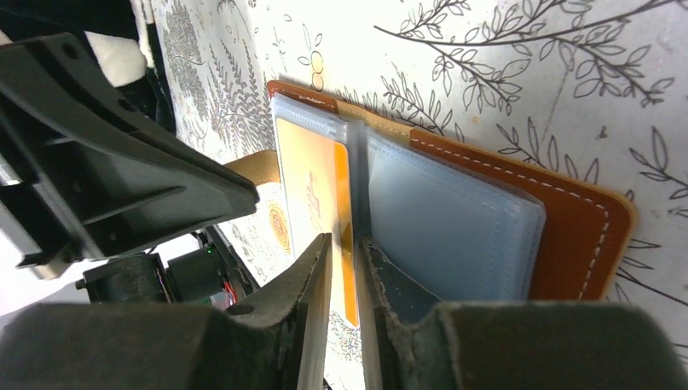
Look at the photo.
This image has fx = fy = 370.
What is the range offset of the spot at x=318, y=102 behind the spot at x=439, y=56?
The difference in camera distance, the spot at x=318, y=102 minus the spot at x=439, y=56, is 56 millimeters.
How far from the camera would you say the spot at x=493, y=291 is?
The spot at x=493, y=291 has a depth from the camera of 91 millimeters.
Measure how much further back the spot at x=313, y=82 is relative to the spot at x=668, y=129.
Along the optical axis, the spot at x=313, y=82 is offset behind the spot at x=668, y=129 by 95 millimeters.
Please give distance of the spot at x=553, y=73 from the spot at x=668, y=129.
The spot at x=553, y=73 and the spot at x=668, y=129 sit about 22 millimeters from each other.
